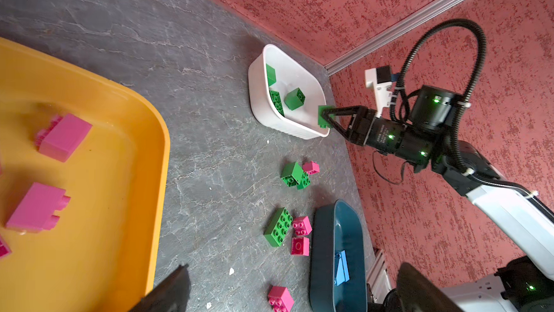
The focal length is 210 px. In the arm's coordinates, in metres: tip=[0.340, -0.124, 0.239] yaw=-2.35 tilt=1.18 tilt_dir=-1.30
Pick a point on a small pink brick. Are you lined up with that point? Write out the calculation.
Small pink brick: at (59, 140)
Where the gripper would land if it went straight down: (147, 274)
Error right in the picture ≈ -0.088 m
Error up in the picture ≈ 0.100 m
Picture right, in the arm's axes = (cos(yaw), sin(yaw)) = (cos(-2.35), sin(-2.35)) = (-0.703, -0.711)
Picture up, in the arm's axes = (-sin(yaw), cos(yaw)) = (0.711, -0.703)
Move = error right × picture right + error up × picture up = -0.088 × (-0.703, -0.711) + 0.100 × (0.711, -0.703) = (0.133, -0.008) m
Goal = tip + move = (0.340, -0.124) + (0.133, -0.008) = (0.473, -0.132) m
Length of the move = √(0.133² + (-0.008)²) = 0.133 m
Lined up (within 0.02 m)? 0.133 ≥ 0.02, so no
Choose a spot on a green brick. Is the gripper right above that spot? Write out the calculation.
Green brick: at (280, 224)
Where the gripper would land if it went straight down: (147, 274)
Error right in the picture ≈ 0.221 m
Error up in the picture ≈ 0.075 m
Picture right, in the arm's axes = (cos(yaw), sin(yaw)) = (cos(-2.35), sin(-2.35)) = (-0.703, -0.711)
Picture up, in the arm's axes = (-sin(yaw), cos(yaw)) = (0.711, -0.703)
Move = error right × picture right + error up × picture up = 0.221 × (-0.703, -0.711) + 0.075 × (0.711, -0.703) = (-0.102, -0.210) m
Goal = tip + move = (0.340, -0.124) + (-0.102, -0.210) = (0.238, -0.334) m
Length of the move = √((-0.102)² + (-0.210)²) = 0.233 m
Lined up (within 0.02 m)? 0.233 ≥ 0.02, so no
